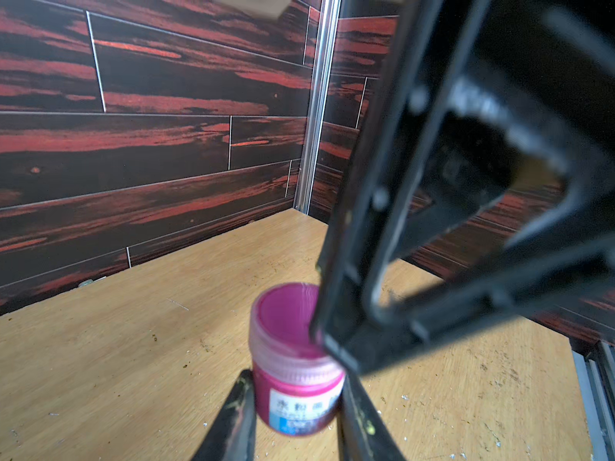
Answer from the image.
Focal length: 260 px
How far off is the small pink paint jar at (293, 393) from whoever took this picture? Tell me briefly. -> Roughly 7.0 cm.
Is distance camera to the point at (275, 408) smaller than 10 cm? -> yes
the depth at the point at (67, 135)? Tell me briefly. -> Depth: 33.2 cm.
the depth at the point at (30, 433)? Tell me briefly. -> 24.2 cm or so.
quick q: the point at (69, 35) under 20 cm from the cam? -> no
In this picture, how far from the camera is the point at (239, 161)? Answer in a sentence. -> It's 59.4 cm away.
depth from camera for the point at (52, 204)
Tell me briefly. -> 34.7 cm.
